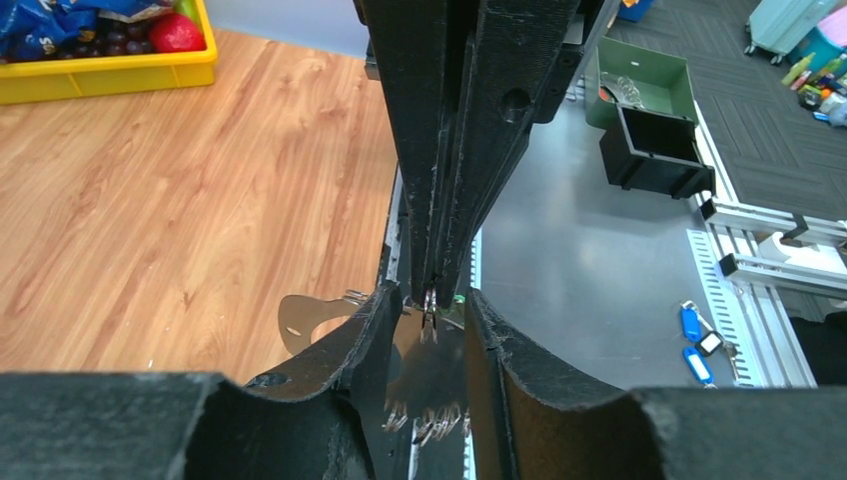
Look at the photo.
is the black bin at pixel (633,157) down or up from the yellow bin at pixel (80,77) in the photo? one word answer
down
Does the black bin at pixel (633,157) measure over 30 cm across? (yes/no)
no
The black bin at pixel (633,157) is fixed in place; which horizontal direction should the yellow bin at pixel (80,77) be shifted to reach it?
right
